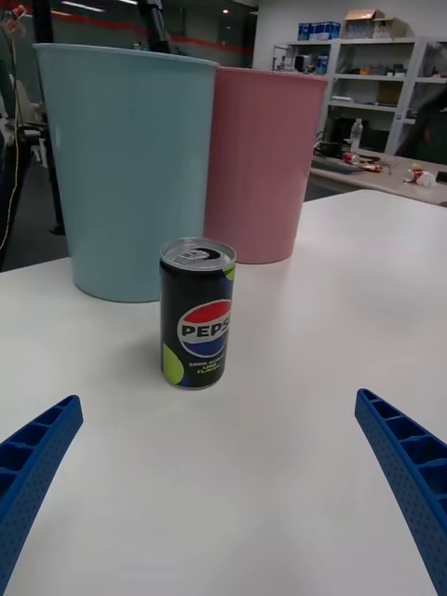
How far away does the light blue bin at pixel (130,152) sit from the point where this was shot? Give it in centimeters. 30.6 cm
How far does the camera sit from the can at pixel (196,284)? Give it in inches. 9.2 in
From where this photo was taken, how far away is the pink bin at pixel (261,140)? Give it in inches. 16.0 in
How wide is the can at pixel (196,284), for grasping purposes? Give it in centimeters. 4.9 cm
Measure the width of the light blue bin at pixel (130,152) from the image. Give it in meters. 0.140 m
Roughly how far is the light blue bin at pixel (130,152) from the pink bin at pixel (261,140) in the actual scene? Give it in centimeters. 16.6 cm
